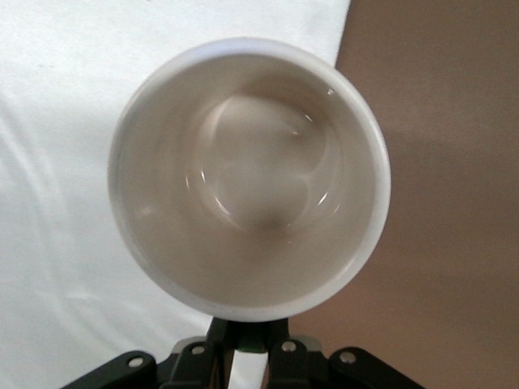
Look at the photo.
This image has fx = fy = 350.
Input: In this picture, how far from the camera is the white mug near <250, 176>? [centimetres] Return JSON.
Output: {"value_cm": 19.4}
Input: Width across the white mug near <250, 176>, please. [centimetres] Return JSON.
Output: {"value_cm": 9.9}
